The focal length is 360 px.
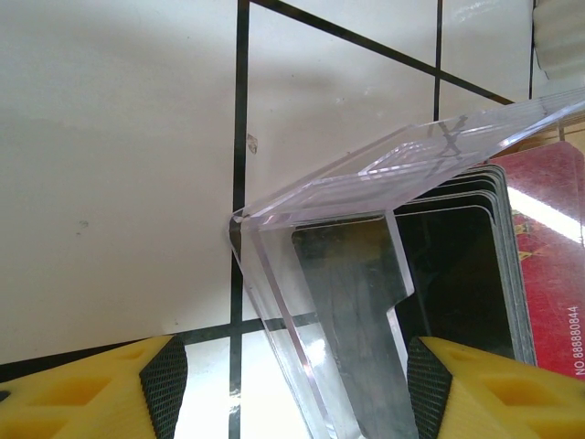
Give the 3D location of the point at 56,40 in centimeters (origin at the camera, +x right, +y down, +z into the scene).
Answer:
(-5.2, -4.0, 8.0)

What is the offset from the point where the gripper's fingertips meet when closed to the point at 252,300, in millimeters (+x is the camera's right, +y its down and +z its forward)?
(-13, -10, 19)

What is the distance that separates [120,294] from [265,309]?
4.4 cm

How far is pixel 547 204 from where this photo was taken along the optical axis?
102 millimetres

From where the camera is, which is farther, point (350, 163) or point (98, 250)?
point (350, 163)

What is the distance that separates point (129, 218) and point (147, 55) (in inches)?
1.63

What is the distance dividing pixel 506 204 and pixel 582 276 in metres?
0.046

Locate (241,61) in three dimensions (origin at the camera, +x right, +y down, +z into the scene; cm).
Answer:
(-1.4, -4.7, 10.6)

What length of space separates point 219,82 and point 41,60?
0.139 ft

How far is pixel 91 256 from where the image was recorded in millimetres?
86

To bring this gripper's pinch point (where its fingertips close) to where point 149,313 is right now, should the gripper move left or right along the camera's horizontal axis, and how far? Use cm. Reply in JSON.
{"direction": "left", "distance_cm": 3.8}

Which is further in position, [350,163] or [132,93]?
[350,163]

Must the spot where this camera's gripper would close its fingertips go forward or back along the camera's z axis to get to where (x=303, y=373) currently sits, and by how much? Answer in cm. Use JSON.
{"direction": "forward", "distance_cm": 3.2}

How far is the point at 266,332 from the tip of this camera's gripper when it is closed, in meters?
0.024

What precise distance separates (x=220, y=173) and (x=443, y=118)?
11.8 cm

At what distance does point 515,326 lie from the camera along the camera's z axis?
9.1 cm

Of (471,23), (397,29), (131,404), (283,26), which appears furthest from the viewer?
(471,23)

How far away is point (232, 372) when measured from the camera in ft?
0.358

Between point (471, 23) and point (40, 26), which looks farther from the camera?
point (471, 23)

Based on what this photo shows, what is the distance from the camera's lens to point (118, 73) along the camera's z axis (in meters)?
0.087

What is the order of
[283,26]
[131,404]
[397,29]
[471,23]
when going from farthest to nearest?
[471,23] → [397,29] → [283,26] → [131,404]

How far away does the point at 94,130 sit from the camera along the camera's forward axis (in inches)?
3.34

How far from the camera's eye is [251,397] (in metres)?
0.114

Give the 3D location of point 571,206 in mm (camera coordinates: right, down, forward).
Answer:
(80, -4, 102)

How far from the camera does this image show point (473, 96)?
0.600ft

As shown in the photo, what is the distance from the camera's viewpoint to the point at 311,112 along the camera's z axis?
0.402ft

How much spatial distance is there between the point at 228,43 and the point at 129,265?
68 mm
